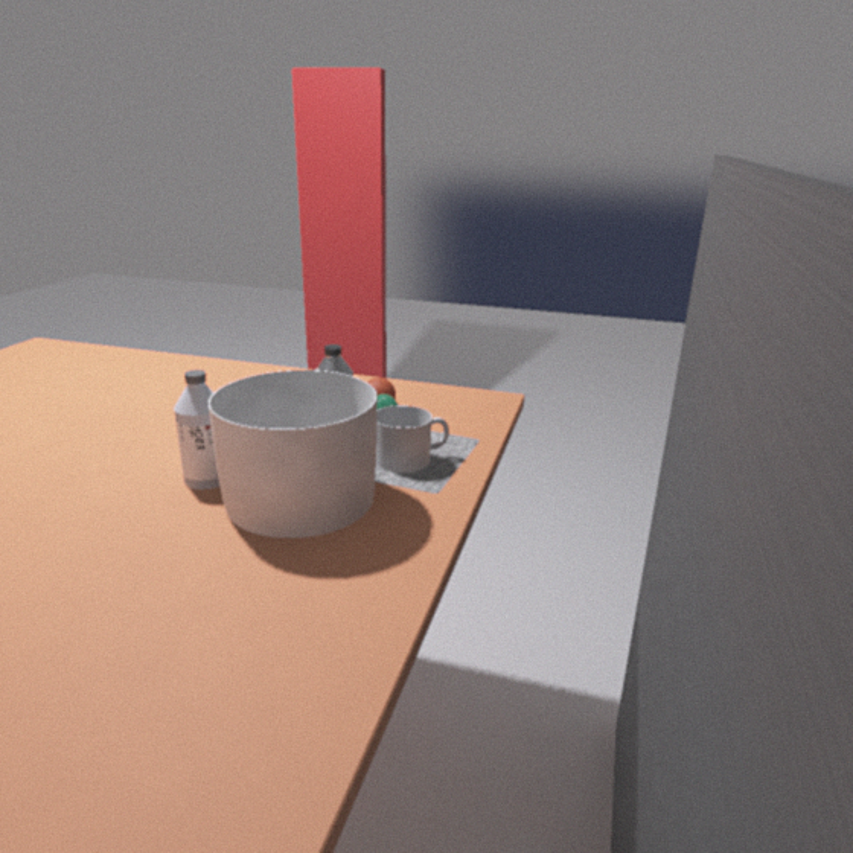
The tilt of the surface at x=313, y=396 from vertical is 1°.
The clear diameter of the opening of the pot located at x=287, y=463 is 22.2cm.
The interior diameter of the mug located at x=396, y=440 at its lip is 9.1cm.
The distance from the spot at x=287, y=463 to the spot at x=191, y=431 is 21.2cm.
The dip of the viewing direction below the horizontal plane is 23°.
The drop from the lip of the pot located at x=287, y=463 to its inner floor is 15.5cm.
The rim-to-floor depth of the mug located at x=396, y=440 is 7.3cm.
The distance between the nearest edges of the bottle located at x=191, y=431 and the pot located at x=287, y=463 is 1.5cm.
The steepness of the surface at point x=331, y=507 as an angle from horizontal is 86°.
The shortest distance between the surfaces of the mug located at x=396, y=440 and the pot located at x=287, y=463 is 3.6cm.
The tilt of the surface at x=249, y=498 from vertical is 3°.
